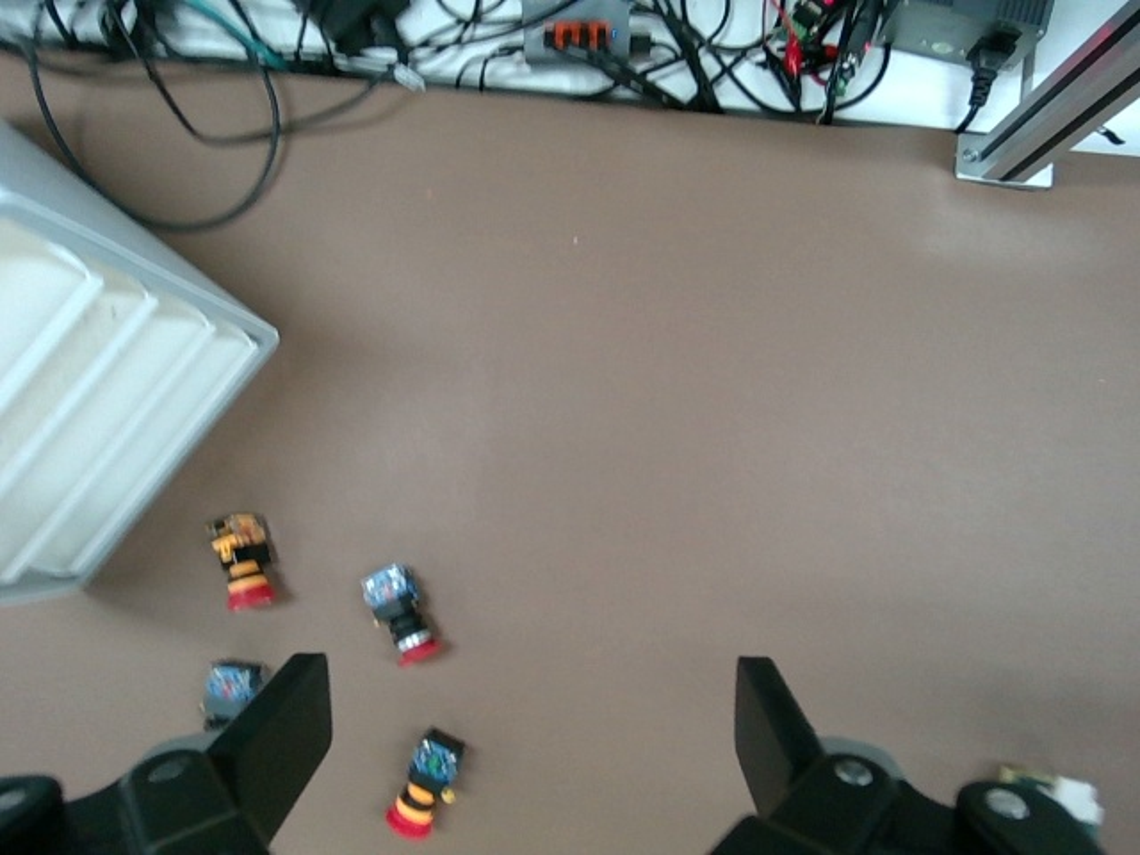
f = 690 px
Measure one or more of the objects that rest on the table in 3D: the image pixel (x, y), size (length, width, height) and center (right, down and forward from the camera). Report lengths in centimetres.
1. small toy figure: [435, 763], [8.0, 4.1, 2.8], [-11.3, 28.9, 55.6] cm
2. small toy figure: [392, 595], [8.0, 4.1, 2.7], [-13.8, 15.4, 57.1] cm
3. small toy figure: [239, 540], [7.9, 3.8, 3.0], [-27.4, 11.3, 58.1] cm

